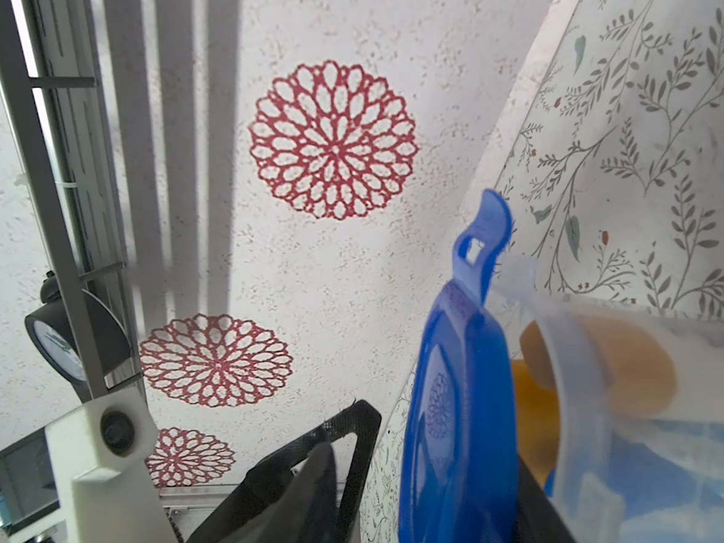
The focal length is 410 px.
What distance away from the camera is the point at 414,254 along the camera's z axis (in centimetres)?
53.3

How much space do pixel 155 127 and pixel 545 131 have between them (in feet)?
1.18

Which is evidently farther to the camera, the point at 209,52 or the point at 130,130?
the point at 130,130

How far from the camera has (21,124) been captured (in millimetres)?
268

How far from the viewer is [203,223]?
48.5cm

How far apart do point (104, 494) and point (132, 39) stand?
0.32 m

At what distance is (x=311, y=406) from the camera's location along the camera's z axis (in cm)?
74.3

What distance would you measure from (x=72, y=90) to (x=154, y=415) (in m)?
0.56

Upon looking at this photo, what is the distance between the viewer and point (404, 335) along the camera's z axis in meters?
0.64

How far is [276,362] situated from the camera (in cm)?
66.0

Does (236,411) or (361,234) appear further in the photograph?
(236,411)

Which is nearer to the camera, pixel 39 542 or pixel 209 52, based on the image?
pixel 39 542

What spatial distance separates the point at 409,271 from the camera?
0.55 meters

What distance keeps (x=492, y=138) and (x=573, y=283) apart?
203mm

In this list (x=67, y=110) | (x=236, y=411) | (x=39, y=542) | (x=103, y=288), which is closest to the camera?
(x=39, y=542)

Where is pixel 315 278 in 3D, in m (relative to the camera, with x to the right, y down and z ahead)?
(-0.057, 0.006, 0.554)

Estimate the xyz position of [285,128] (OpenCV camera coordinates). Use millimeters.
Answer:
(-73, -134, 416)

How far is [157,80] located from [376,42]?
0.646ft

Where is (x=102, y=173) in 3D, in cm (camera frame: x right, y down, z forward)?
(-18.9, -6.9, 32.8)

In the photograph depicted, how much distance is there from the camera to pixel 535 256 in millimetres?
331

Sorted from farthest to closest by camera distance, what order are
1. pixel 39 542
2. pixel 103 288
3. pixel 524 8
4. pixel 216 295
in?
pixel 216 295 → pixel 103 288 → pixel 524 8 → pixel 39 542

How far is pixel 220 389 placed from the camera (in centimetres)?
69.3

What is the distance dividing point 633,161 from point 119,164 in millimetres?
450
